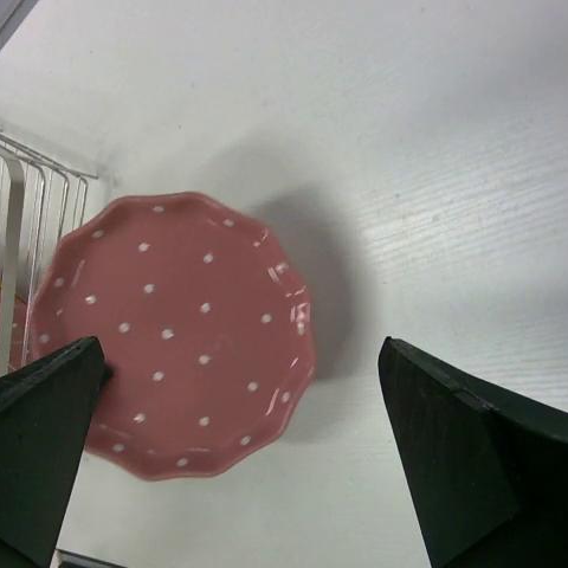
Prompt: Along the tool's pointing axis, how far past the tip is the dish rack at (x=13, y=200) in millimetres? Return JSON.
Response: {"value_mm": 253}

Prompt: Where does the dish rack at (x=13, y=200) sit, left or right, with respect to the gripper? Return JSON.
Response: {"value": "left"}

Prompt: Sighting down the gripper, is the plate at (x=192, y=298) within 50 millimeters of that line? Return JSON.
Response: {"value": false}

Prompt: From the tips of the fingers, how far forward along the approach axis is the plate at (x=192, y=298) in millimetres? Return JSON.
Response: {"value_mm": 118}

